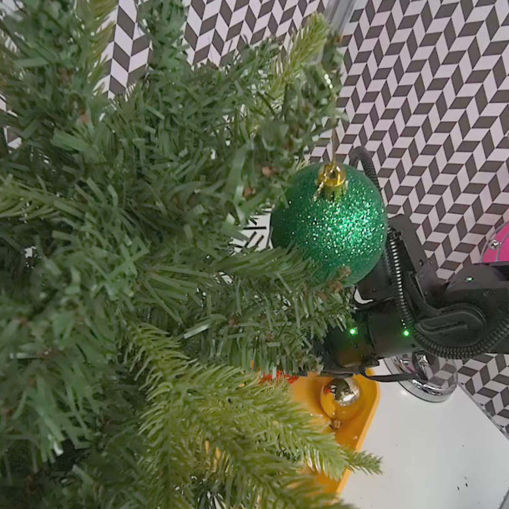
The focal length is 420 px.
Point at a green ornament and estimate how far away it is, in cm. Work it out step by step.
Pixel: (327, 221)
Edge pixels: (307, 256), (367, 178)
Apparent size = sqrt((367 - 307)^2 + (256 - 178)^2) = 98 px
True size ≈ 4.5 cm
Depth = focal length * true size / apparent size = 420 * 4.5 / 98 = 19.3 cm
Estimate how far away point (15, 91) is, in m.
0.153
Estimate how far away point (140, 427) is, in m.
0.158
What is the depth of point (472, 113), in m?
0.658
